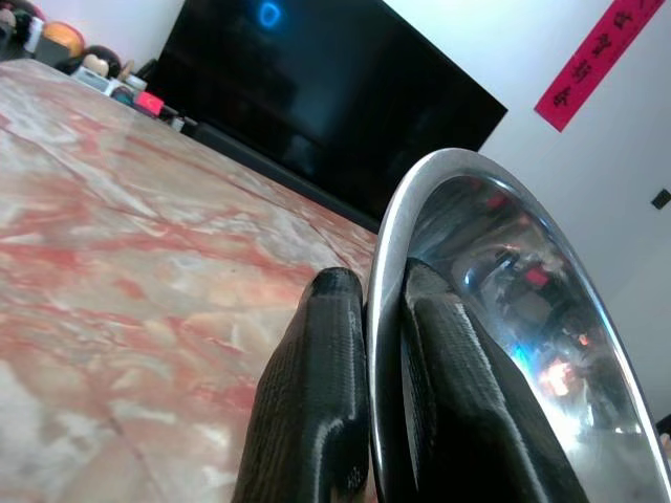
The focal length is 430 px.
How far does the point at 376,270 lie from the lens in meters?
0.086

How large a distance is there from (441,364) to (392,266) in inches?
1.11

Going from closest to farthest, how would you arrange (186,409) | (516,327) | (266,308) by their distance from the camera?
(516,327), (186,409), (266,308)

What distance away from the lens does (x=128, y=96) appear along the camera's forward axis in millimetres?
1109

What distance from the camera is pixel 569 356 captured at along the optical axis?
190 millimetres

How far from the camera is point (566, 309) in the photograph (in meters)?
0.191

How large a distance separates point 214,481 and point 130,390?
0.246 feet

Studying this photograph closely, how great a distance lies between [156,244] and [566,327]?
362mm

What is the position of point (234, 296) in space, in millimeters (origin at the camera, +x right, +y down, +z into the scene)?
(-104, 42, 413)

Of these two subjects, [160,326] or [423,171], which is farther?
[160,326]

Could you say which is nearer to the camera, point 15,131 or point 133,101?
point 15,131

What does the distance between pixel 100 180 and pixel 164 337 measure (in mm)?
241

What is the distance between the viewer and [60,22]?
1208 mm

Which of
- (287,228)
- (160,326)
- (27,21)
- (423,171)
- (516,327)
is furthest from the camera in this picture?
(27,21)

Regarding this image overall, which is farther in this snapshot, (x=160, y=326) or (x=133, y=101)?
(x=133, y=101)

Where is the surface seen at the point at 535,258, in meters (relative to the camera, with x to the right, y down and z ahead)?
(0.084, 0.002, 0.184)

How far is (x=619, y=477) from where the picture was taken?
169 mm

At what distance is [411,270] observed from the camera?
0.090 meters

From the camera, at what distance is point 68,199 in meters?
0.393

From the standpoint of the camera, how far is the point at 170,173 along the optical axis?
58.4cm

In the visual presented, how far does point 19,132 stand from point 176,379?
354 mm

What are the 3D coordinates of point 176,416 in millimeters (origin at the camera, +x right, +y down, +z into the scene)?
(-101, 100, 260)

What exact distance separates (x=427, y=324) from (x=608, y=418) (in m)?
0.161
